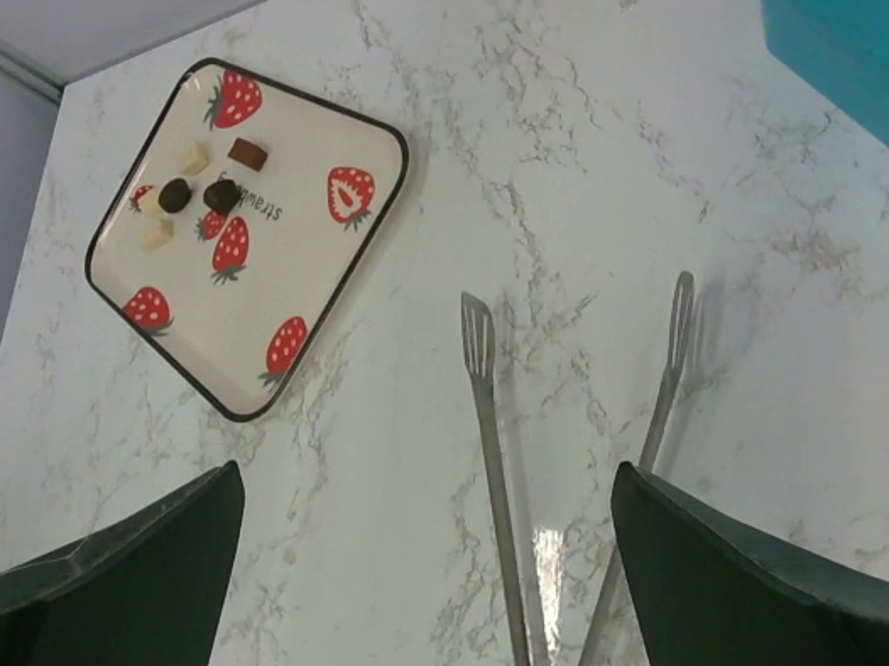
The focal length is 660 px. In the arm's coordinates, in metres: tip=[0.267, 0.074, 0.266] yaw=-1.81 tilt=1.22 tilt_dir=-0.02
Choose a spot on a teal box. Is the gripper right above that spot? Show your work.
Teal box: at (888, 49)
Going straight down, the gripper lands at: (662, 545)
Error right in the picture ≈ 0.136 m
Error up in the picture ≈ 0.207 m
Picture right, in the arm's axes = (cos(yaw), sin(yaw)) = (cos(-1.81), sin(-1.81)) = (-0.237, -0.972)
Picture up, in the arm's axes = (-sin(yaw), cos(yaw)) = (0.972, -0.237)
Move = error right × picture right + error up × picture up = 0.136 × (-0.237, -0.972) + 0.207 × (0.972, -0.237) = (0.169, -0.181) m
Target = tip + move = (0.267, 0.074) + (0.169, -0.181) = (0.436, -0.107) m
Length of the move = √(0.169² + (-0.181)²) = 0.248 m
Lined up (within 0.02 m)? 0.248 ≥ 0.02, so no
